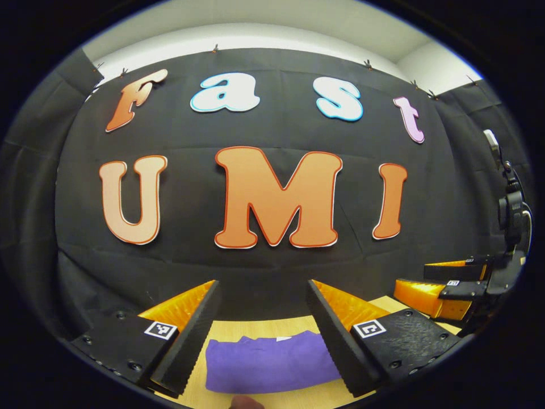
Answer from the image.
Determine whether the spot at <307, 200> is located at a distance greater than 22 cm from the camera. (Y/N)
Y
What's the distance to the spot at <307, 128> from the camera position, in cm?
49.1 cm
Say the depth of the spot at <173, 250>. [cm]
44.6 cm
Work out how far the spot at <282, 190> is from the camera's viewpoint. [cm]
47.2 cm
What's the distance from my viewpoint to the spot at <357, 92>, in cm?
53.2 cm
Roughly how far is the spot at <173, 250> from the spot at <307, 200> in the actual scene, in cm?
41.1 cm
